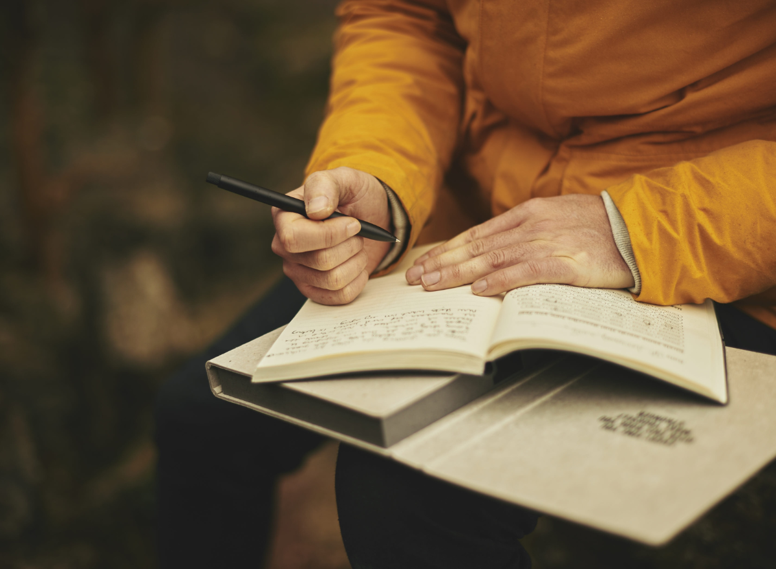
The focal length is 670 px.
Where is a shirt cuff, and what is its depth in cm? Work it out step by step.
Position in the image: (621, 239)
Opposite edges: (604, 189), (640, 292)
Apparent span = √((640 − 604)² + (292 − 189)²) = 109 px
True span ≈ 7.3 cm
Depth = focal length × true span / apparent span = 670 × 7.3 / 109 = 44.9 cm
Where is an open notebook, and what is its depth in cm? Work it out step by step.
Position in the image: (497, 332)
Opposite edges: (284, 332), (718, 335)
Apparent span = √((718 − 284)² + (335 − 332)²) = 434 px
True span ≈ 25.5 cm
Depth = focal length × true span / apparent span = 670 × 25.5 / 434 = 39.4 cm
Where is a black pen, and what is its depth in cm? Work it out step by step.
Position in the image: (290, 204)
Opposite edges: (207, 176), (398, 240)
Apparent span = √((398 − 207)² + (240 − 176)²) = 201 px
True span ≈ 13.9 cm
Depth = focal length × true span / apparent span = 670 × 13.9 / 201 = 46.3 cm
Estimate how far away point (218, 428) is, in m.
0.537
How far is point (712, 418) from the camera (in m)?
0.350
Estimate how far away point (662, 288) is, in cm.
43.6
